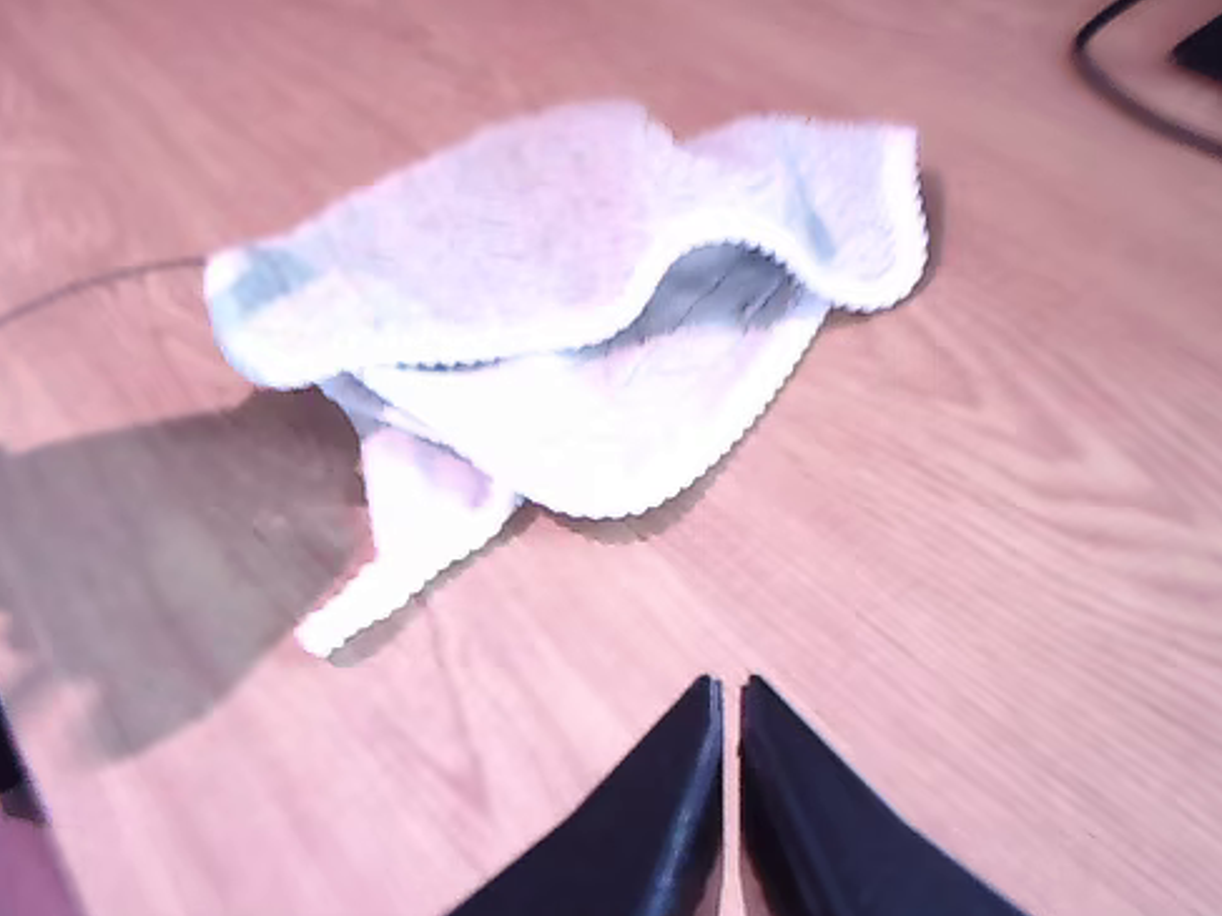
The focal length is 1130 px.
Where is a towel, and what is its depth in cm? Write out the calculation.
Pixel: (558, 309)
Opposite edges: (349, 416), (917, 161)
Span in the image = sqrt((917 - 349)^2 + (416 - 161)^2) = 623 px
True span ≈ 20.8 cm
Depth = focal length * true span / span in the image = 1130 * 20.8 / 623 = 37.7 cm
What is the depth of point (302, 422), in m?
0.394
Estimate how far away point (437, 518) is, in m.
0.348
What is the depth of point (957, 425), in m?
0.339
